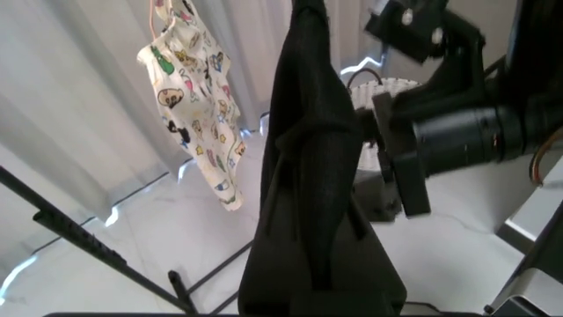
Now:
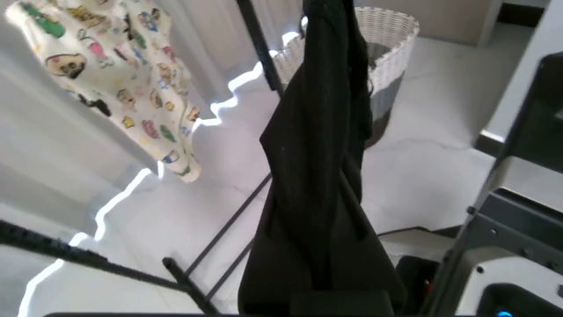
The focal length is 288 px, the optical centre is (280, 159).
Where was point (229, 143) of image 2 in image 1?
[255, 174]
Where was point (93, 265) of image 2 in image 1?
[115, 266]
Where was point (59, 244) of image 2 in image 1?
[93, 240]
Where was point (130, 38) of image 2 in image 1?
[206, 77]
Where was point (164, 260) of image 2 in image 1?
[170, 273]
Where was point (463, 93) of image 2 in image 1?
[492, 177]
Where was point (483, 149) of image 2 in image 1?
[504, 237]
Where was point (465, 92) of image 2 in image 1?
[495, 176]
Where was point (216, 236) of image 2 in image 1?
[225, 261]
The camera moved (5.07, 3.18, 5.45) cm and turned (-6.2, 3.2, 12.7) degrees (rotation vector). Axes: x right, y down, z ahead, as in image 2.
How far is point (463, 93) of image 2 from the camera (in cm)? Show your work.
In image 1: (492, 177)
Lens distortion: small
Without the rotation = (492, 177) rotated by (6.2, -3.2, -12.7) degrees = (465, 102)
Shift in y = 102 - 93 = 9 px, too small to triangulate
Depth: about 127.0 cm
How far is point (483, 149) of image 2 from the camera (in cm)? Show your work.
In image 1: (504, 237)
Lens distortion: small
Without the rotation = (504, 237) rotated by (6.2, -3.2, -12.7) degrees = (484, 156)
Shift in y = 156 - 149 = 7 px, too small to triangulate
Depth: about 109.2 cm
